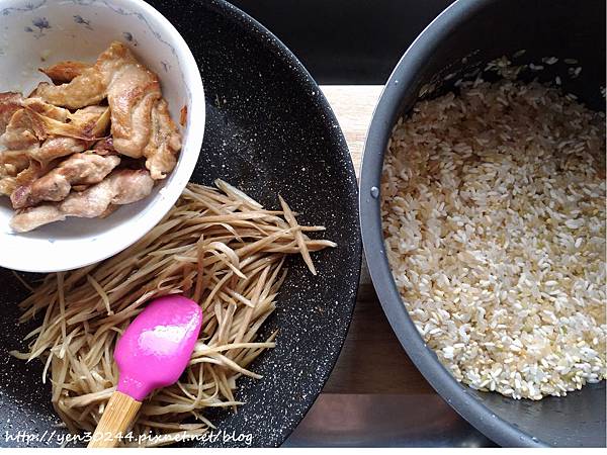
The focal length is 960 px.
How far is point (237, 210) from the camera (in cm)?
57.3
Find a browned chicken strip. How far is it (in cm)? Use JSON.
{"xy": [127, 107], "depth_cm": 53.0}
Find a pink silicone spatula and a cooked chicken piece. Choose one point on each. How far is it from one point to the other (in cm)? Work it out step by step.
Pink silicone spatula: pixel (149, 360), depth ≈ 53.1 cm
Cooked chicken piece: pixel (89, 200), depth ≈ 52.2 cm
Gap in the image plane ≈ 9.4 cm
Depth gap = 53.1 − 52.2 = 0.9 cm
Distance = √(gap in the image plane² + depth gap²) = √(9.4² + 0.9²) = 9.4 cm
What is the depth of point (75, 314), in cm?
55.6
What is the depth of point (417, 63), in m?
0.493
